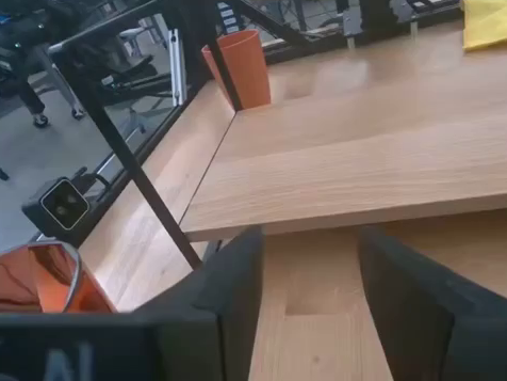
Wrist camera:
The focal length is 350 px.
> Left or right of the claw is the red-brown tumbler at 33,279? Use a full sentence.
Relative to my fingers, the red-brown tumbler at 33,279 is on my left.
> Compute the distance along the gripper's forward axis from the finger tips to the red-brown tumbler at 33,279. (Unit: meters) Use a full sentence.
Moving straight along its axis, the tool tip reaches the level of the red-brown tumbler at 33,279 after 0.039 m.
